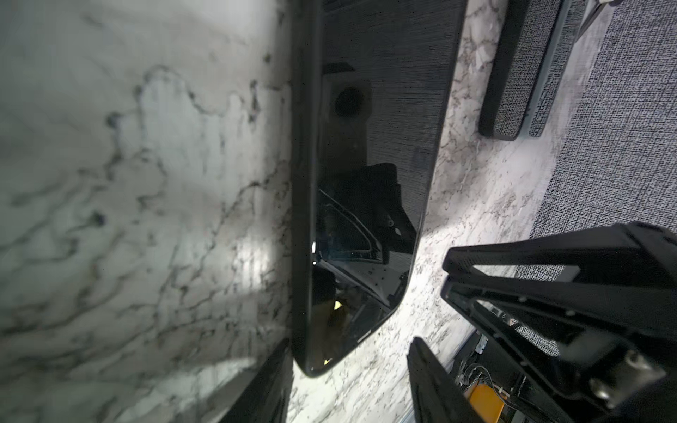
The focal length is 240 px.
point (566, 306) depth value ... 0.093 meters
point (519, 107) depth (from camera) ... 0.181 meters
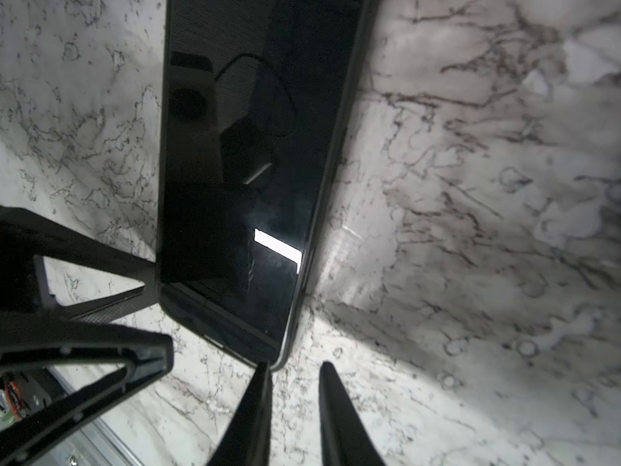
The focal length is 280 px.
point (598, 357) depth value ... 0.083 meters
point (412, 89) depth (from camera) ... 0.084 meters
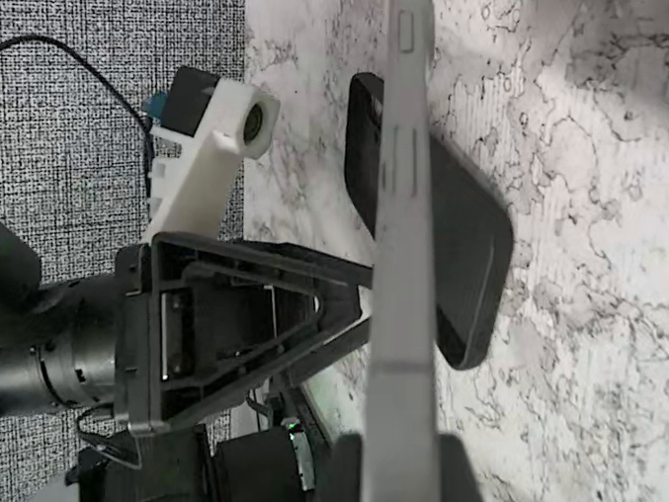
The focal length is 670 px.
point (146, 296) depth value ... 0.278 meters
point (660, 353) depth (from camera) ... 0.192 meters
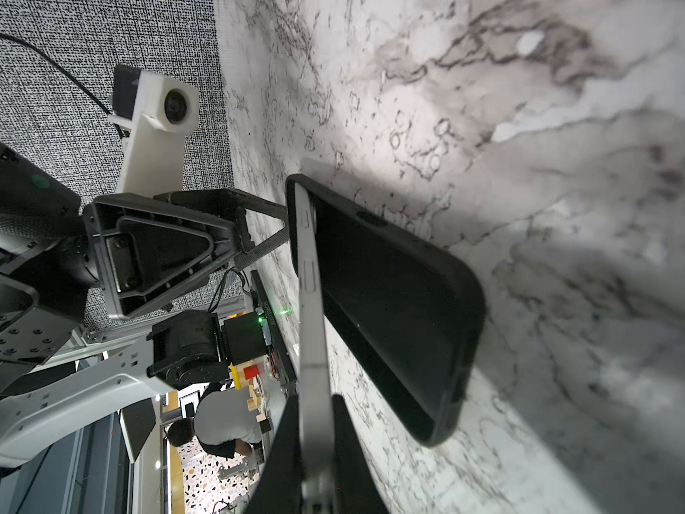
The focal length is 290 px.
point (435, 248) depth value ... 0.099 meters
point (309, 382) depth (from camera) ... 0.070 meters
